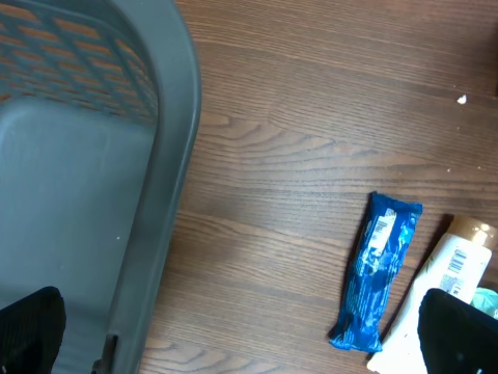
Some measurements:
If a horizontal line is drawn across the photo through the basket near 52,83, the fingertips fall below it.
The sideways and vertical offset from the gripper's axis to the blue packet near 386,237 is 6.7 in to the right and 5.8 in down.
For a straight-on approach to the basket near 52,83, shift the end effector 7.0 in to the left and 0.8 in up.
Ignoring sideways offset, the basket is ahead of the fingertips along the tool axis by 10.4 in.
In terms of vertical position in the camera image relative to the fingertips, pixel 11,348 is further down.
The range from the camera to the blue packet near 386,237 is 15.1 in.
